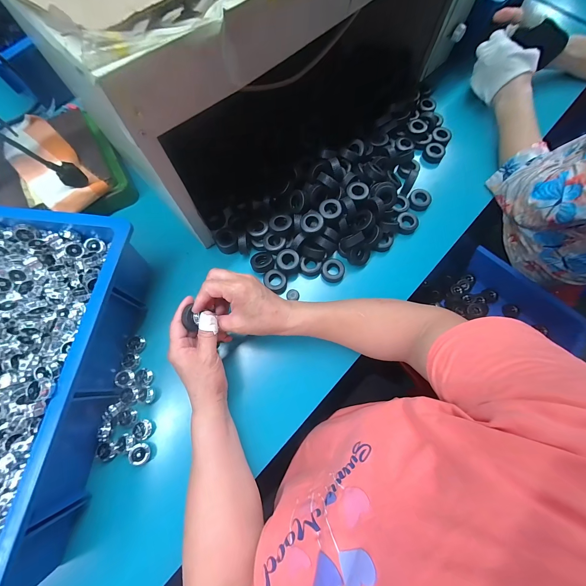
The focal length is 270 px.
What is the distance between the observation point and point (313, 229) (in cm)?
42.6

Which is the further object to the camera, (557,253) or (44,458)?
(557,253)

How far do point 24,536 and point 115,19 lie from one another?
1.536 feet

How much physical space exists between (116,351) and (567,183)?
0.80 m

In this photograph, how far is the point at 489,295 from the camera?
0.77 meters

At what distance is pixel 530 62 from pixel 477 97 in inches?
3.63

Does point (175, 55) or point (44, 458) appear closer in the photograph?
point (175, 55)

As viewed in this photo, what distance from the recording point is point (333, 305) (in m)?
0.36

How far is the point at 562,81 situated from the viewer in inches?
31.20

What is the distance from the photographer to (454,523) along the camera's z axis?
0.18 meters

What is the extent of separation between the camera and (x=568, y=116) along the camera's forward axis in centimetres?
116.2

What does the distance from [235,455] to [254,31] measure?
464mm

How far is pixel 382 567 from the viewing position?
184 millimetres

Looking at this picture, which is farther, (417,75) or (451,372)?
(417,75)

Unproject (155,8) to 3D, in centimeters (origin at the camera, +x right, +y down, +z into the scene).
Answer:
(-11.6, -24.1, 22.4)

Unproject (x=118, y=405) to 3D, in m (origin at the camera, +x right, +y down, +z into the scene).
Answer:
(-0.248, 0.160, 0.373)

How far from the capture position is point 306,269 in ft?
1.46

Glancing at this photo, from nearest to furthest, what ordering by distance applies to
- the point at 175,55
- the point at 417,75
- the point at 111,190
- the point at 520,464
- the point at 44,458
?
the point at 520,464 < the point at 175,55 < the point at 44,458 < the point at 111,190 < the point at 417,75

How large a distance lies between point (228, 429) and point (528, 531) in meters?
0.28

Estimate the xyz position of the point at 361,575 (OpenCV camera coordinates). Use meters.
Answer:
(0.048, 0.199, 0.188)

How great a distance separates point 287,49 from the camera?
29.9cm

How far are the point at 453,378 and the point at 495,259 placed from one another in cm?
59.6

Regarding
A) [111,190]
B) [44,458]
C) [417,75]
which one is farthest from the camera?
[417,75]
